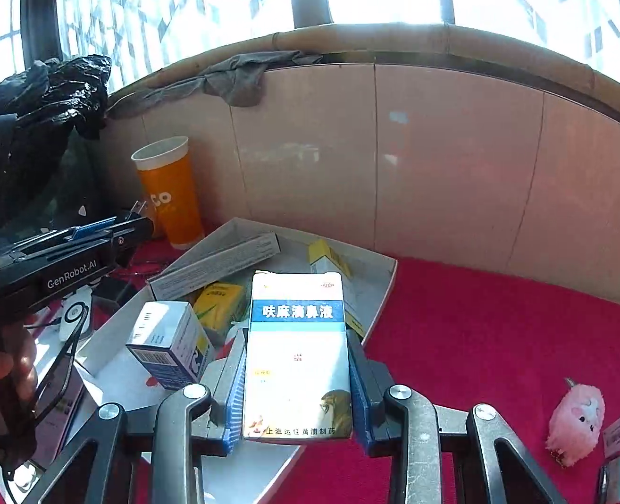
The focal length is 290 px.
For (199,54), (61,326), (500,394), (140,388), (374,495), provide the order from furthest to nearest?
(199,54) > (61,326) > (140,388) > (500,394) > (374,495)

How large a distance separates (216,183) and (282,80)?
7.90 inches

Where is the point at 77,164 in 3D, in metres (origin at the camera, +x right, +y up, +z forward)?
(-0.461, 0.185, 0.427)

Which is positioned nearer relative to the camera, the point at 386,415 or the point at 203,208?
the point at 386,415

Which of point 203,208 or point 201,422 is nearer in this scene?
point 201,422

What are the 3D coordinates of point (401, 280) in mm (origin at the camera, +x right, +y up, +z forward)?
(115, -34, 353)

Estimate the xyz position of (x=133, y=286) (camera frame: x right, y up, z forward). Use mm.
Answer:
(-230, -43, 330)

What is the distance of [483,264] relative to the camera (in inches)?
13.70

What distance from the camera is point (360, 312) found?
314 millimetres

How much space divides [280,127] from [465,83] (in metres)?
0.232

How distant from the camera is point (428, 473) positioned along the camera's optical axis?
0.046 metres

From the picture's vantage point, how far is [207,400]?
7.1 cm

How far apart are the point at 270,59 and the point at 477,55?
0.252 m

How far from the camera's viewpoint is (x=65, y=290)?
105 millimetres

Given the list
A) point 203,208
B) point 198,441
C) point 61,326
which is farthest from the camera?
point 203,208

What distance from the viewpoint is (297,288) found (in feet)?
0.375

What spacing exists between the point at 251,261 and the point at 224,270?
1.48 inches

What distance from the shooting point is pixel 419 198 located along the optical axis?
13.38 inches

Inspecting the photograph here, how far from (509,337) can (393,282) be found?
15.4 centimetres

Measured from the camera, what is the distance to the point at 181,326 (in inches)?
8.43

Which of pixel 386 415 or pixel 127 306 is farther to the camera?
pixel 127 306

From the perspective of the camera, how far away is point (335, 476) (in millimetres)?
178

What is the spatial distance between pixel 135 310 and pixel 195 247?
11.9 centimetres
